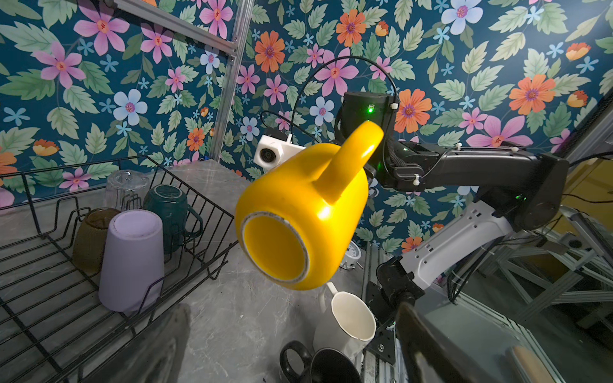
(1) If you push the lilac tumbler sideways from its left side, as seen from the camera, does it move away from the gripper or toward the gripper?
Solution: Toward the gripper.
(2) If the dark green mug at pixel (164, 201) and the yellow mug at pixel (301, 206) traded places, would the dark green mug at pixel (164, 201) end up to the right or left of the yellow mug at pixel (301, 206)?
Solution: Right.
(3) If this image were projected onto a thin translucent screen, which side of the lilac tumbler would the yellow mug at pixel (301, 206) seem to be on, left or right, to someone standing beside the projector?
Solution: Right.
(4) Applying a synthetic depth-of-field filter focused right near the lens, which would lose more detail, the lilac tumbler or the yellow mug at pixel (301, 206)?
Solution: The lilac tumbler.
